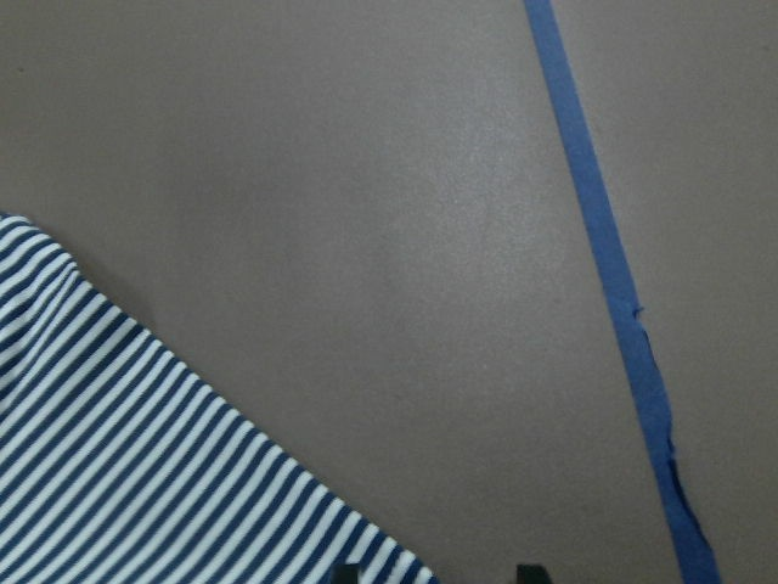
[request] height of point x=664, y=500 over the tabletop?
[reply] It's 0.000 metres up.
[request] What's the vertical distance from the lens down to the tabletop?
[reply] The camera is at 0.178 metres.
